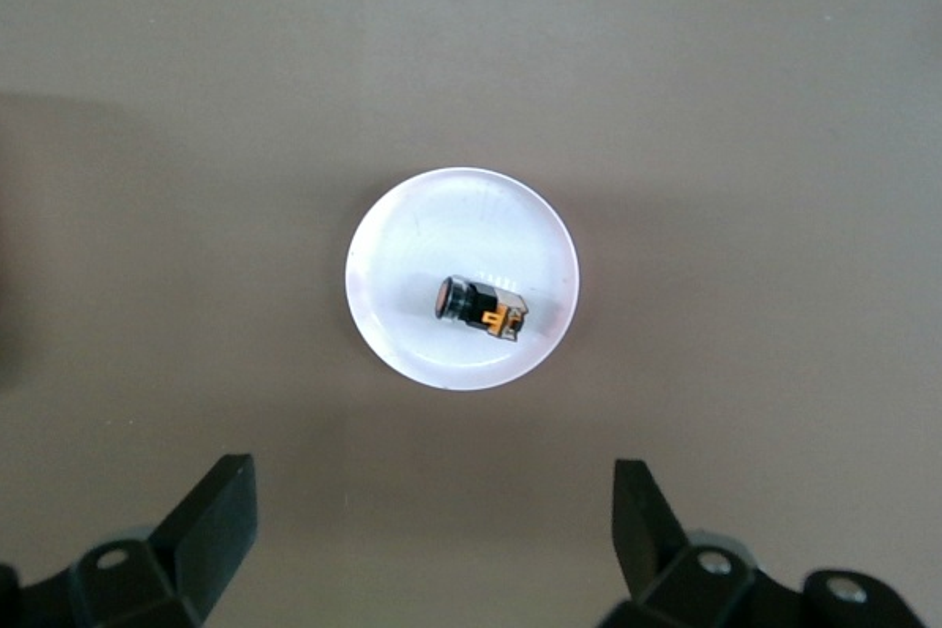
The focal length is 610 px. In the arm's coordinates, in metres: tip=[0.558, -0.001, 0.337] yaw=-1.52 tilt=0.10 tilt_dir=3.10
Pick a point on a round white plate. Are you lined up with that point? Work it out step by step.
Round white plate: at (474, 224)
Where the gripper would land: (466, 235)
Offset right in the image ≈ 0.006 m
Offset up in the image ≈ 0.009 m
Image right, in the arm's axes = (cos(yaw), sin(yaw)) = (cos(-1.52), sin(-1.52)) = (0.051, -0.999)
Image up, in the arm's axes = (-sin(yaw), cos(yaw)) = (0.999, 0.051)
Move = offset right × image right + offset up × image up = 0.006 × (0.051, -0.999) + 0.009 × (0.999, 0.051) = (0.009, -0.006) m
Goal = tip + move = (0.558, -0.001) + (0.009, -0.006) = (0.567, -0.007) m
Length of the move = √(0.009² + (-0.006)²) = 0.011 m
Lined up (within 0.02 m)? 0.011 < 0.02, so yes
